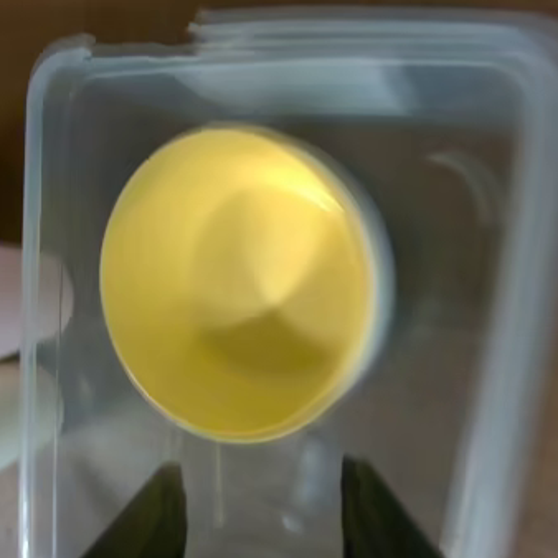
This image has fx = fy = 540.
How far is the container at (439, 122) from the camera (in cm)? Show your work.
Actual size ≈ 21.7 cm
Edge pixels: (26, 298), (557, 307)
Size in the image = √((557 − 26)² + (307 − 298)²) = 531 px
Depth = focal length × actual size / size in the image = 540 × 21.7 / 531 = 22.1 cm
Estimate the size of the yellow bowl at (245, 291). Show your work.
Actual size ≈ 12.0 cm
Edge pixels: (132, 176), (344, 389)
Size in the image = √((344 − 132)² + (389 − 176)²) = 301 px
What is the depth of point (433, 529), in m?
0.247
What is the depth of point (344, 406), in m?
0.262
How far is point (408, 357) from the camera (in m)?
0.245
